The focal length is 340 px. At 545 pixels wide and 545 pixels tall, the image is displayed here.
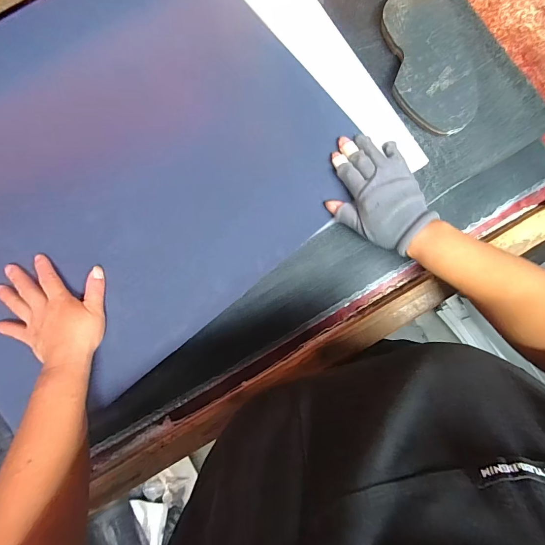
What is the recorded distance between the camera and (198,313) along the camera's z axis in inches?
17.67

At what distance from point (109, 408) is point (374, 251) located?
375mm

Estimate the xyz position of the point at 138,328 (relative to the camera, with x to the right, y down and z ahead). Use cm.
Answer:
(-16.6, 6.6, 45.6)

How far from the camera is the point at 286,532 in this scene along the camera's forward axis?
0.642ft

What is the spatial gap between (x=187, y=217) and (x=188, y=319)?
0.430ft

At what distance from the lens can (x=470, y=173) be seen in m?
0.423

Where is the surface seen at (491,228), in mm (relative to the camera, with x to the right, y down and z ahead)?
(287, -59, 428)

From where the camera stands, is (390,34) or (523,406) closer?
(523,406)

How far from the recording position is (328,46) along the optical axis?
0.414 meters

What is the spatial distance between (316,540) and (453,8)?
584mm

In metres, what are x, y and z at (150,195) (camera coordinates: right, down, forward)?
(-0.162, -0.106, 0.464)

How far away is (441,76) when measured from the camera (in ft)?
1.318

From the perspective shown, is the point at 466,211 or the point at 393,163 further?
the point at 466,211

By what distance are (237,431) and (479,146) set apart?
1.425 feet

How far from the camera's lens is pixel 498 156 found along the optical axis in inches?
16.39

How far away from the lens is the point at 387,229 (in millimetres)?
376

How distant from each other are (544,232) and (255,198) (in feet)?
1.190

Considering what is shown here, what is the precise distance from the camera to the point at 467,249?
327mm

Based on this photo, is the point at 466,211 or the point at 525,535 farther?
the point at 466,211

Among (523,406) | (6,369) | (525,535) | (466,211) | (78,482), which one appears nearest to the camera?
(525,535)

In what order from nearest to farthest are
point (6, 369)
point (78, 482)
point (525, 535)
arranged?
1. point (525, 535)
2. point (78, 482)
3. point (6, 369)

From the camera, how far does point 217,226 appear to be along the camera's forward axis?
0.453m

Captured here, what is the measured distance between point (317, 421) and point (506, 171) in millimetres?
403
